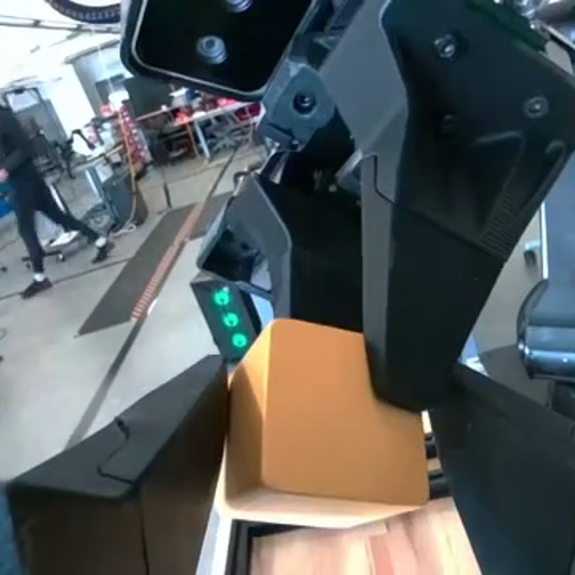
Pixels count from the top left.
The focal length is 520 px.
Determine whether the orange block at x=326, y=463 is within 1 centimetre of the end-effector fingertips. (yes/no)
No.
